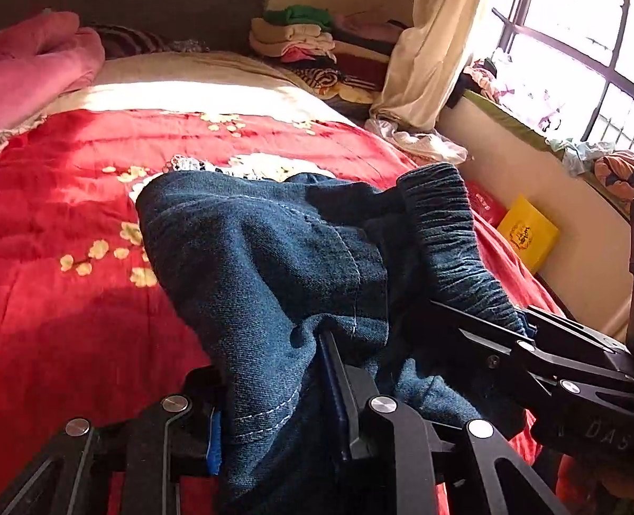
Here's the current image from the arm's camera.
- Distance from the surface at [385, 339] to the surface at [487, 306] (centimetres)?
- 4.6 cm.
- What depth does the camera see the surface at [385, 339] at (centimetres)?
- 11.9 cm.
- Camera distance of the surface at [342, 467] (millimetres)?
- 64 mm.
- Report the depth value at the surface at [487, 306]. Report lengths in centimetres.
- 12.1 cm.
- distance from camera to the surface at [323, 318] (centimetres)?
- 11.3 cm.
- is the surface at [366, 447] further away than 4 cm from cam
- Yep.
